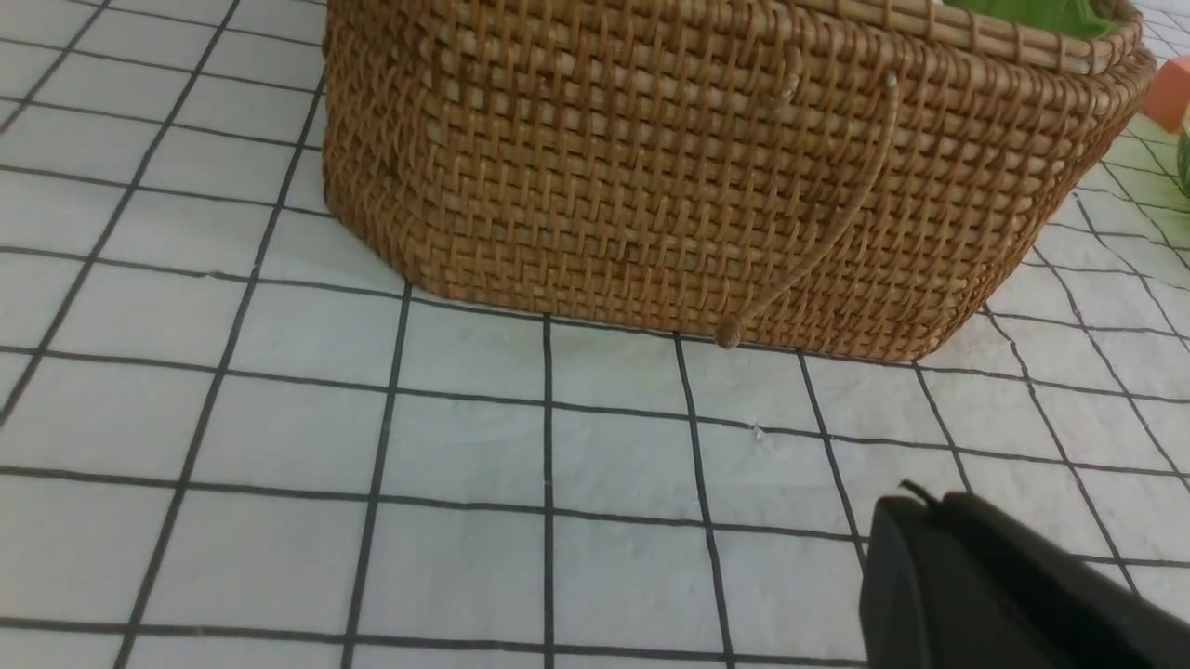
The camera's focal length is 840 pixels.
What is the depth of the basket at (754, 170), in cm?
27.7
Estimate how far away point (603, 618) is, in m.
0.22
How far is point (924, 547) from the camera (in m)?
0.10
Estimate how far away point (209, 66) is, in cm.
34.7
